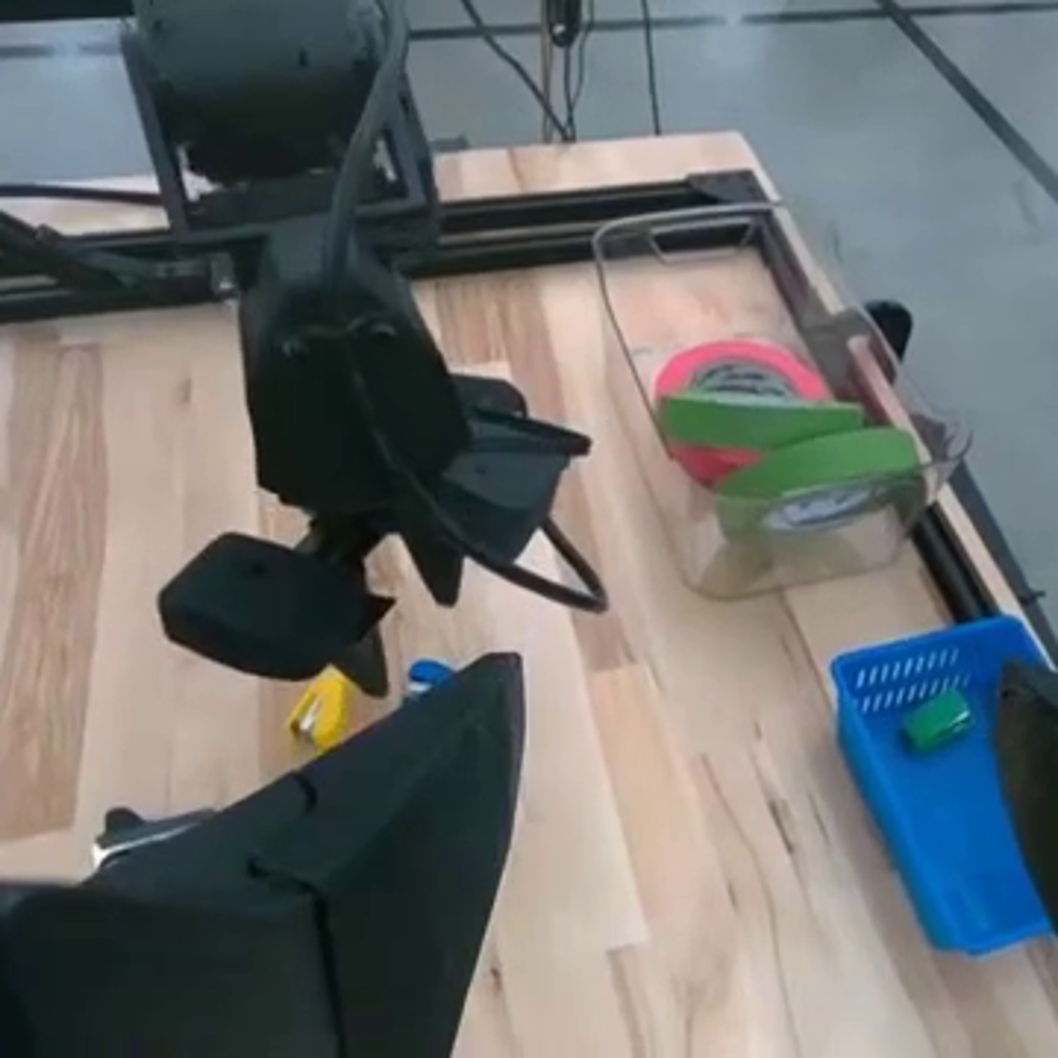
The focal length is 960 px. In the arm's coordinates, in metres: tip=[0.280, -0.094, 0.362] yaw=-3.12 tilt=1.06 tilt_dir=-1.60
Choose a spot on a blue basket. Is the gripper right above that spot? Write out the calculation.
Blue basket: at (936, 794)
Going straight down, the gripper lands: below the picture
Gap right in the picture ≈ 0.163 m
Gap up in the picture ≈ 0.166 m
Picture right, in the arm's axes = (cos(yaw), sin(yaw)) = (cos(-3.12), sin(-3.12)) = (-1.000, -0.022)
Picture up, in the arm's axes = (-sin(yaw), cos(yaw)) = (0.022, -1.000)
Move = gap right × picture right + gap up × picture up = 0.163 × (-1.000, -0.022) + 0.166 × (0.022, -1.000) = (-0.159, -0.170) m
New position = tip + move = (0.280, -0.094) + (-0.159, -0.170) = (0.121, -0.264) m
Length of the move = √((-0.159)² + (-0.170)²) = 0.233 m
Lined up (within 0.02 m)? 0.233 ≥ 0.02, so no
